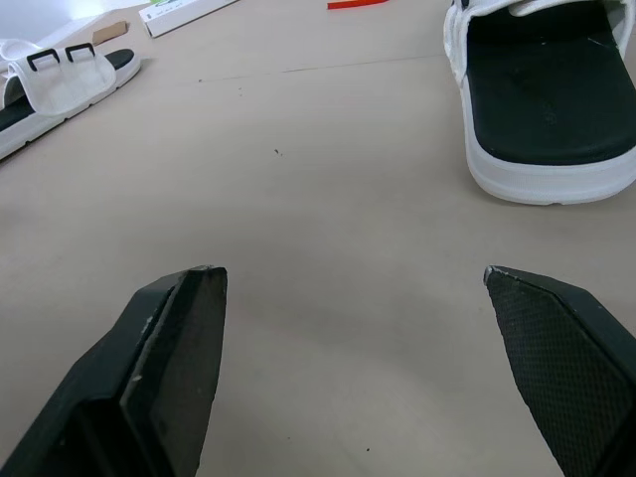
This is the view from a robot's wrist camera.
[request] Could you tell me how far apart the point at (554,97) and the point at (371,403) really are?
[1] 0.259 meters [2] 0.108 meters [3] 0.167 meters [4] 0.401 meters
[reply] 3
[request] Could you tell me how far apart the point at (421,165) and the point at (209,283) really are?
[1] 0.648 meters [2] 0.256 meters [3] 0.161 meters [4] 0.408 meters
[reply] 3
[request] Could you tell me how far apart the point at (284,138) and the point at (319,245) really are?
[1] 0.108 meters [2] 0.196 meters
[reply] 1
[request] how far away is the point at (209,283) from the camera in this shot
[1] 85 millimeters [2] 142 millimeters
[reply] 1
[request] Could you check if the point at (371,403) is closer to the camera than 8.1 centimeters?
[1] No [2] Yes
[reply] 1
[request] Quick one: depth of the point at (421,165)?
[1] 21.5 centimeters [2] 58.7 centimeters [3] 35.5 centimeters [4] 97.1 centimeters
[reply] 1
